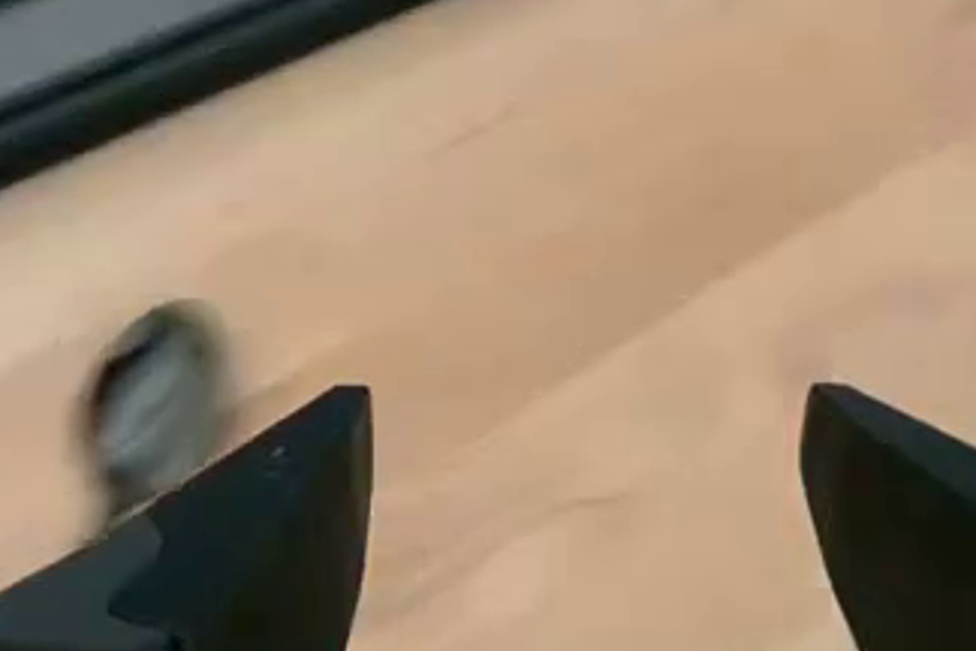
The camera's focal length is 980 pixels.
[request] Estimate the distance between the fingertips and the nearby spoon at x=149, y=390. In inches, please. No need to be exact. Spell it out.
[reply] Eight inches
